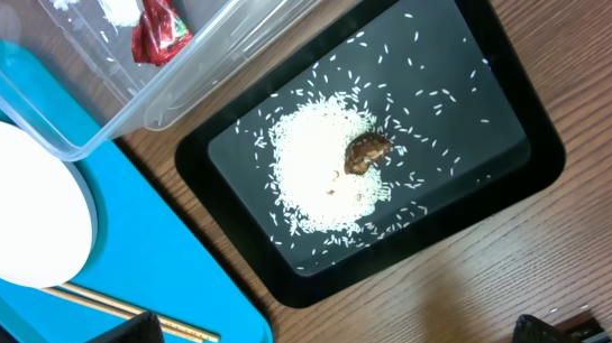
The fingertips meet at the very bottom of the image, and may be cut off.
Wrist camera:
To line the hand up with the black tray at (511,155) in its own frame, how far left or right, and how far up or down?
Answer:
You'd move 14.6 centimetres to the right and 2.0 centimetres down.
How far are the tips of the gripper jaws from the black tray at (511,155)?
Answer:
26.6 centimetres away.
